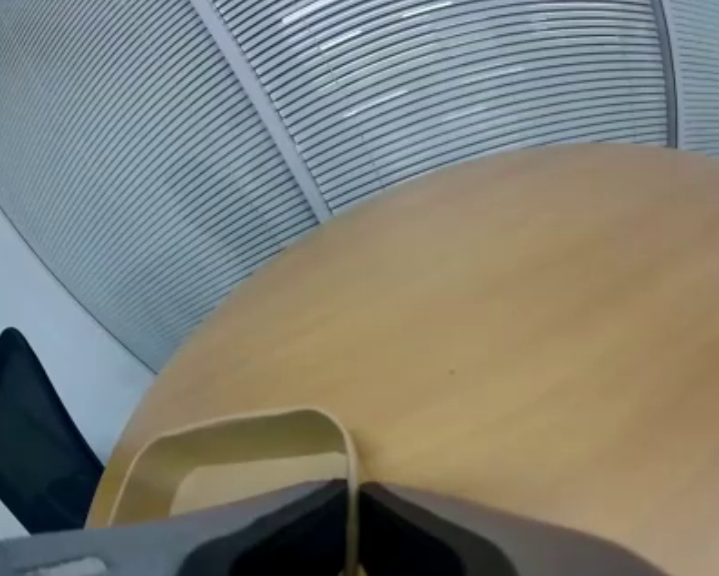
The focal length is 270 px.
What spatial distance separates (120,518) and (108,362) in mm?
1361

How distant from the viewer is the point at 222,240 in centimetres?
85.3

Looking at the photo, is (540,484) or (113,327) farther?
(113,327)

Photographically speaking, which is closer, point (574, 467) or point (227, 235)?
point (574, 467)

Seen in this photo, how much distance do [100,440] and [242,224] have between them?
1.126 metres

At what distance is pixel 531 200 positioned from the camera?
1.229ft

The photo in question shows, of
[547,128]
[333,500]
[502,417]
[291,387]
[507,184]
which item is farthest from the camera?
[547,128]

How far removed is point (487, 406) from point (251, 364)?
267 millimetres

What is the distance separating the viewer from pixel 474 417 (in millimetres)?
156

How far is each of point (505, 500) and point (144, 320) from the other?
137.0 cm

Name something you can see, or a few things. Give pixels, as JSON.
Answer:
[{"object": "thin container wall", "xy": [349, 516]}]

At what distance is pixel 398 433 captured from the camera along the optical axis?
6.55 inches

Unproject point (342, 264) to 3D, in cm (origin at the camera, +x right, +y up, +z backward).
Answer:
(-2.7, 3.8, -44.1)

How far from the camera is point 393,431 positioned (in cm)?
16.9

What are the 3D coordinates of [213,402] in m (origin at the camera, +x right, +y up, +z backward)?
(-0.174, -0.129, -0.278)

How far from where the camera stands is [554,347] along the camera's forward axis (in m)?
0.173

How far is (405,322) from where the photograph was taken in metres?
0.262

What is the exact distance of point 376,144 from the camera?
2.398ft
